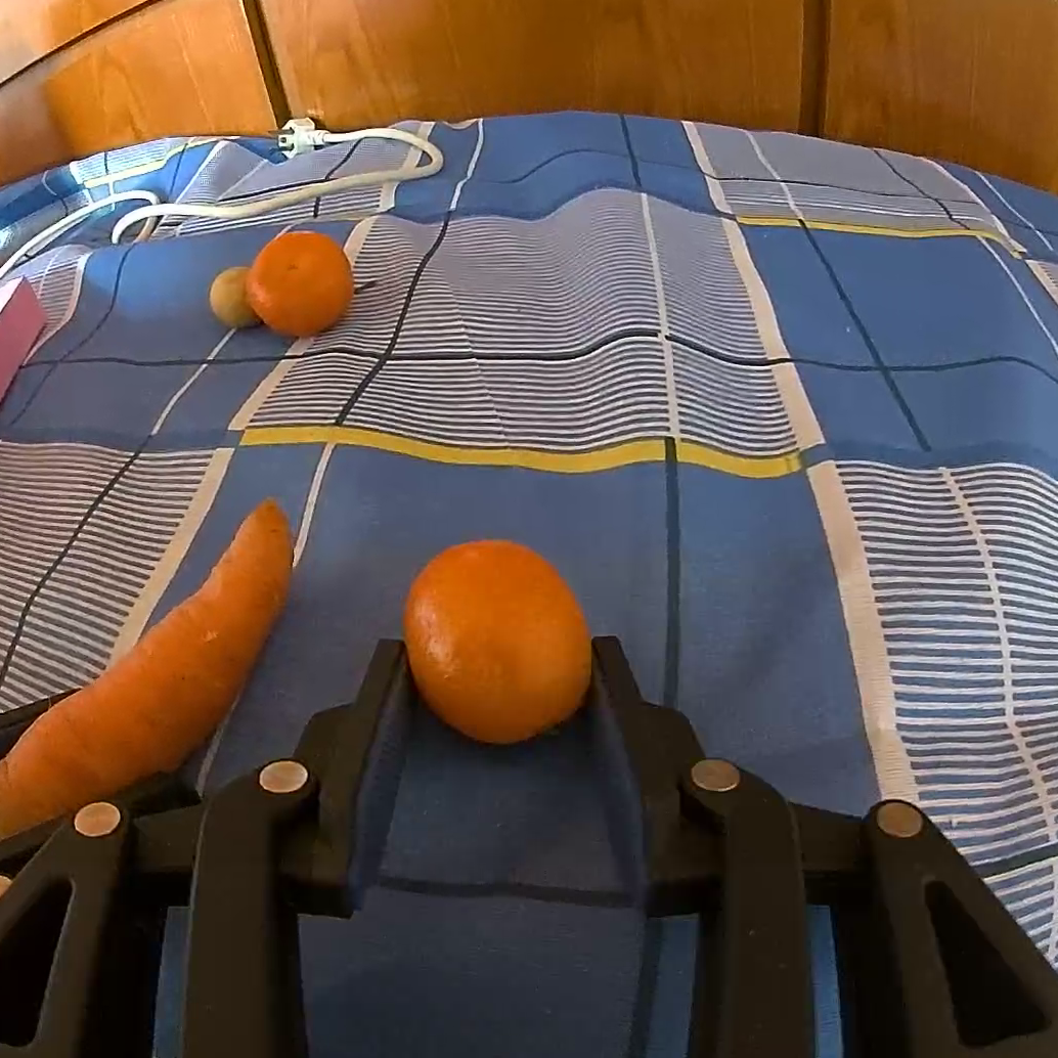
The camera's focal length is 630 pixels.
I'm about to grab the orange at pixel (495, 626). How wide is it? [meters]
Roughly 0.031 meters.
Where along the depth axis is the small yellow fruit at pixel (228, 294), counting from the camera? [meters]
Roughly 0.226 meters.
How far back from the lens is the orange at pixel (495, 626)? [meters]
Roughly 0.102 meters.
